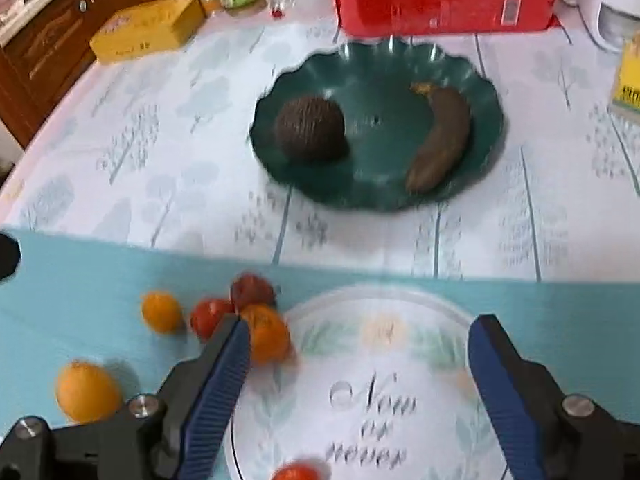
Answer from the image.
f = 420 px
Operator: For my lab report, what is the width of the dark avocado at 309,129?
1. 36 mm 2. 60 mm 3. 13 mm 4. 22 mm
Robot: 2
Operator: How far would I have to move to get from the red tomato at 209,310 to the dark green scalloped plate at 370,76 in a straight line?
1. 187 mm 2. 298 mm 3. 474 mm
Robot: 2
